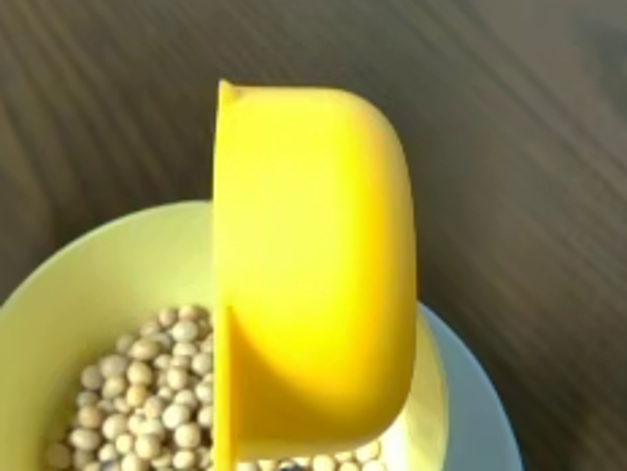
<question>How much distance separates the camera from point (263, 399)?
[1] 0.117 metres [2] 0.314 metres [3] 0.192 metres [4] 0.071 metres</question>
<answer>1</answer>
<question>How much distance separates the camera from point (363, 171)?
[1] 0.040 metres [2] 0.125 metres [3] 0.071 metres [4] 0.222 metres</question>
<answer>2</answer>
<question>How much distance separates the camera from point (158, 442)?
[1] 0.358 metres [2] 0.230 metres</question>
<answer>2</answer>
<question>How much distance separates the camera from point (579, 358)?
[1] 0.216 metres [2] 0.309 metres</question>
<answer>2</answer>
<question>How much distance separates the camera from point (31, 250)?
[1] 0.337 metres [2] 0.474 metres</question>
<answer>1</answer>
